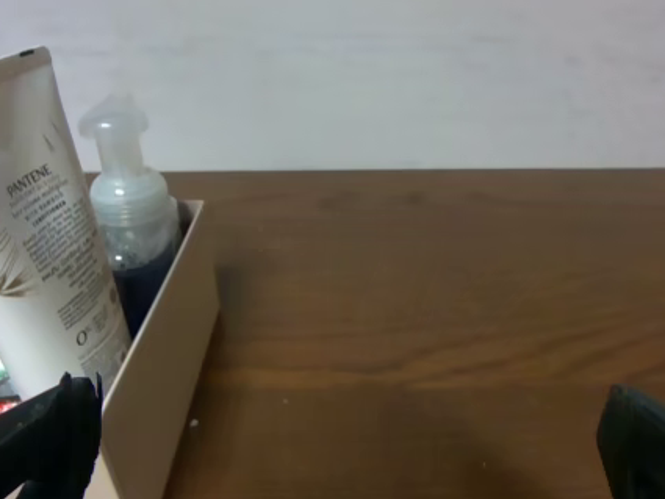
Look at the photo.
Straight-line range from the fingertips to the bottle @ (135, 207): 22.3 cm.
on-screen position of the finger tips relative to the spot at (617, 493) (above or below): Above.
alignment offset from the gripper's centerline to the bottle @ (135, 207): Left 11.8 cm, then down 3.0 cm.
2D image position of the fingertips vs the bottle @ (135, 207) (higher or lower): Lower.
